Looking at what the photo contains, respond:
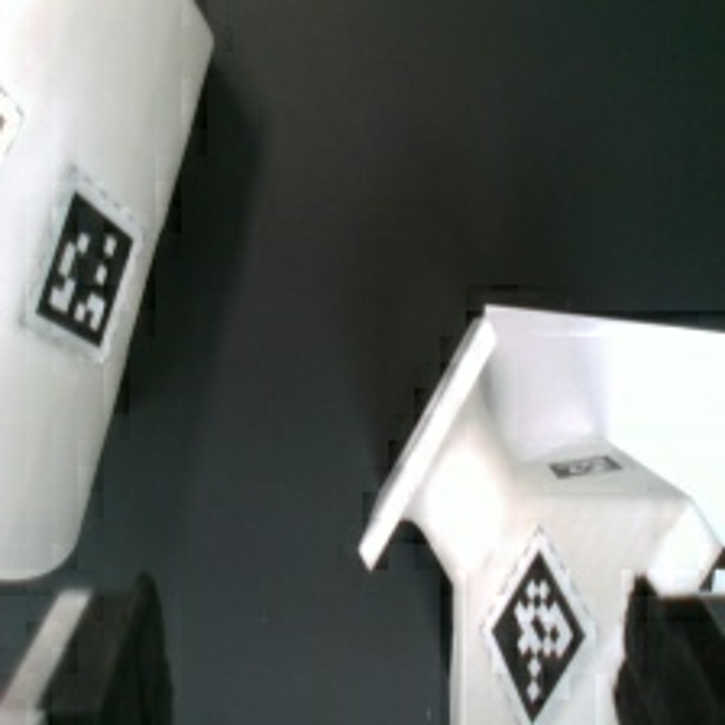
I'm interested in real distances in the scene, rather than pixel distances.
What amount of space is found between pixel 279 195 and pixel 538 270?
105 millimetres

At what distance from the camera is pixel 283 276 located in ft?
0.657

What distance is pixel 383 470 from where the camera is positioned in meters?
0.214

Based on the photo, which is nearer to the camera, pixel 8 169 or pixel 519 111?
pixel 8 169

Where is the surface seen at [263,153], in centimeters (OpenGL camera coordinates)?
(-3.9, 4.3, -19.4)

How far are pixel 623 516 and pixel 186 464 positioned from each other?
160mm

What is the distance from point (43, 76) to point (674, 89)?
0.215m

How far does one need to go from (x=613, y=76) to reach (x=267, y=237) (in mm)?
139

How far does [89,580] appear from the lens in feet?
0.692

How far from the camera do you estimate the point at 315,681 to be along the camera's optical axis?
0.225m

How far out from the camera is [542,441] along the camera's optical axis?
0.217 meters

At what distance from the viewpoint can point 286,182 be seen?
0.642ft

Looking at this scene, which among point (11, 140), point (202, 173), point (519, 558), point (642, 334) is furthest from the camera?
point (642, 334)

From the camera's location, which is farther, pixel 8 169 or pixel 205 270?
pixel 205 270

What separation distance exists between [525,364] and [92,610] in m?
0.174

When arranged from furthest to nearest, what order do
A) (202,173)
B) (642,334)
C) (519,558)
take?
(642,334) → (202,173) → (519,558)

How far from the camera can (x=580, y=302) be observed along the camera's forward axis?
0.211 meters

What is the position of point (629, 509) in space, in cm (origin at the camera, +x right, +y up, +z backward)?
(8.1, -2.7, -15.8)

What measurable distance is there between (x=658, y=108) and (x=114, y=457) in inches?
9.04

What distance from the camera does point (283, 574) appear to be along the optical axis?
0.217 metres

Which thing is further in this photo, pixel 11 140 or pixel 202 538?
pixel 202 538

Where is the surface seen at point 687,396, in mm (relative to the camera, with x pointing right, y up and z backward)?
(137, -10, -220)

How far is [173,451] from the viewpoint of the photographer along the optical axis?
206mm
